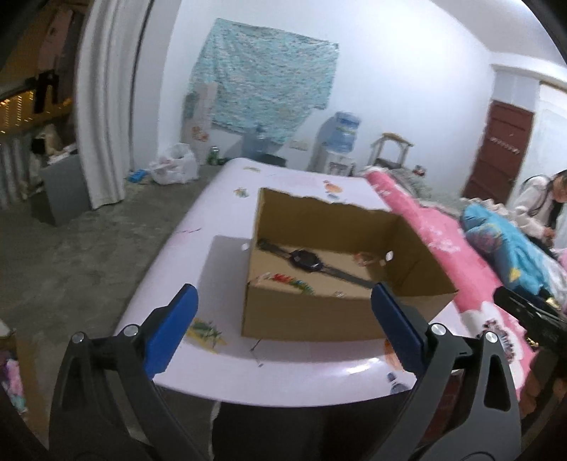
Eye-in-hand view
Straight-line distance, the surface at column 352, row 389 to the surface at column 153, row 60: 194 cm.
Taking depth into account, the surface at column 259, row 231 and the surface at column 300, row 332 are 21 cm apart.
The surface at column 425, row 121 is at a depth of 188 cm.
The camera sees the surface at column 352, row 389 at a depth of 21 cm.
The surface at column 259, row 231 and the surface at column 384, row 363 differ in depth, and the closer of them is the surface at column 384, row 363.
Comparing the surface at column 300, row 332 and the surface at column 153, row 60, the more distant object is the surface at column 153, row 60.
